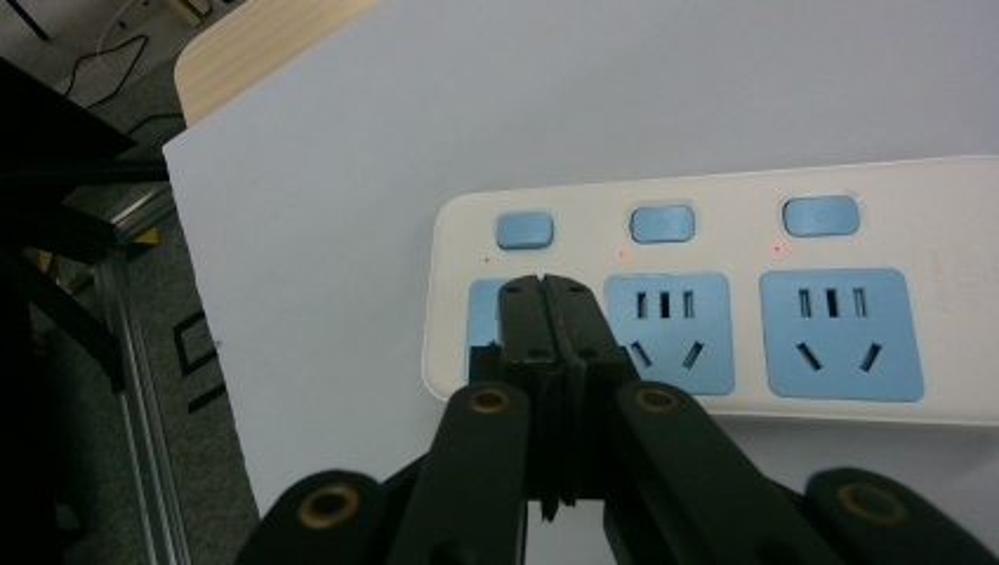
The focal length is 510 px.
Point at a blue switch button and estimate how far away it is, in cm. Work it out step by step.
Position in the image: (821, 217)
Endpoints: (822, 198), (822, 236)
Size in the image = 236 - 198 = 38 px
True size ≈ 1.1 cm
Depth = focal length × true size / size in the image = 510 × 1.1 / 38 = 14.8 cm
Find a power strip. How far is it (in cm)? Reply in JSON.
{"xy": [792, 286], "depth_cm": 13.7}
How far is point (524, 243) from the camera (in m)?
0.16
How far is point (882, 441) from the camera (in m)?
0.15
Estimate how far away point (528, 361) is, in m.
0.08
